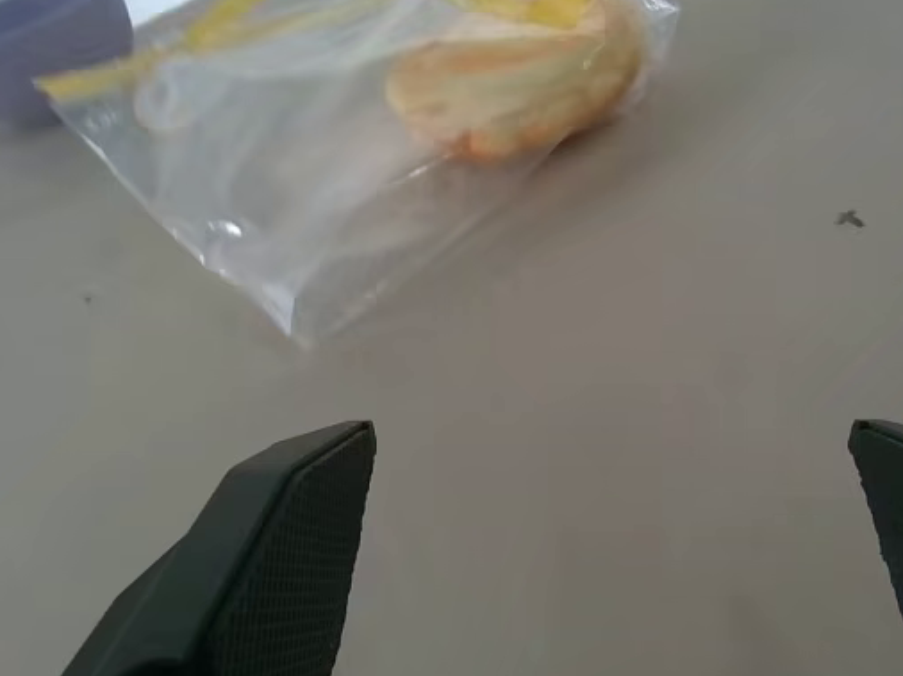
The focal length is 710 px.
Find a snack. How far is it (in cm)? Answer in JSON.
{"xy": [489, 98], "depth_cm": 22.7}
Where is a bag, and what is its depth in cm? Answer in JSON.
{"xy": [375, 120], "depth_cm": 23.8}
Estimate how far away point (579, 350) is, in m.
0.19
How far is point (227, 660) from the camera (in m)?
0.06
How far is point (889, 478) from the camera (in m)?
0.09
